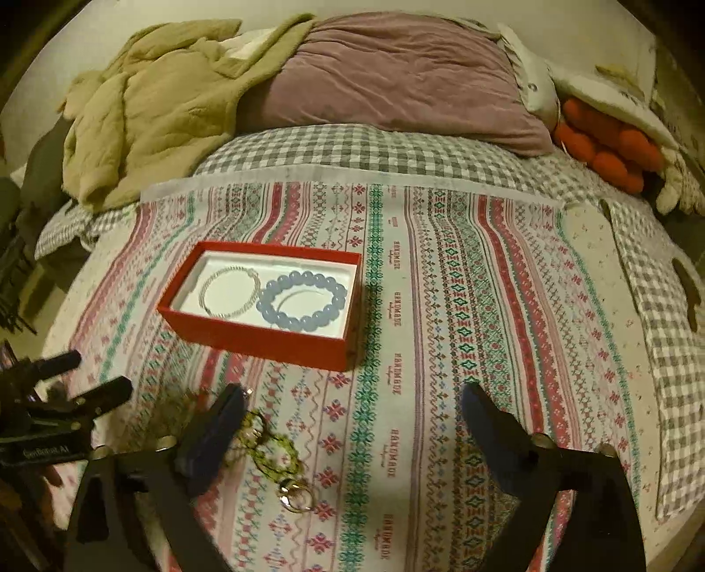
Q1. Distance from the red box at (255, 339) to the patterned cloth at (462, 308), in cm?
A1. 20.2 centimeters

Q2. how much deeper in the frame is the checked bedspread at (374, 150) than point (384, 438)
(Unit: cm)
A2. 20.8 centimeters

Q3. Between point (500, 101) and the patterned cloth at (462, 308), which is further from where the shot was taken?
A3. point (500, 101)

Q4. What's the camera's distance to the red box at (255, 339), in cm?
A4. 20.8 centimeters

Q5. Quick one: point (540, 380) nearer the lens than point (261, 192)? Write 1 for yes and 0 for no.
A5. 1

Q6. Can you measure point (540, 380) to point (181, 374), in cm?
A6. 35.4 centimeters

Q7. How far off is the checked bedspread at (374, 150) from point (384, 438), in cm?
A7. 42.5 centimeters

